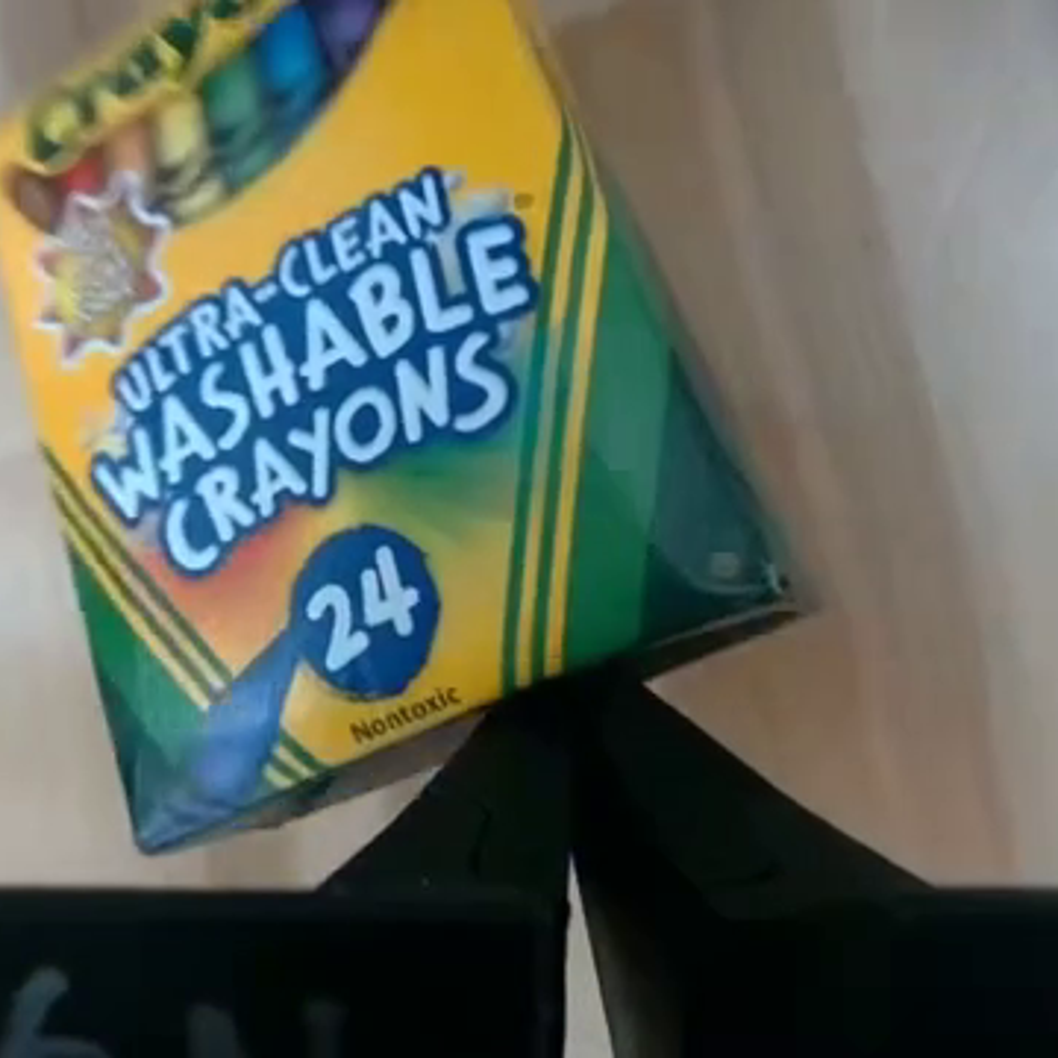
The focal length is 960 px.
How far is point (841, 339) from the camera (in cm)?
12.1
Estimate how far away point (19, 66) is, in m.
0.161
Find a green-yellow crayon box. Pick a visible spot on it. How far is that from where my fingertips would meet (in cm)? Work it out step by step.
Where the fingertips would meet: at (565, 698), depth ≈ 10.9 cm
Green-yellow crayon box: at (404, 504), depth ≈ 8.8 cm
Ahead = object depth − fingertip depth = 8.8 − 10.9 = -2.1 cm
Right of the fingertips ≈ -1.7 cm
Down from the fingertips ≈ -2.2 cm
Distance = √(ahead² + right² + down²) = √((-2.1)² + (-1.7)² + (-2.2)²) = 3.5 cm
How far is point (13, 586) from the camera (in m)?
0.163
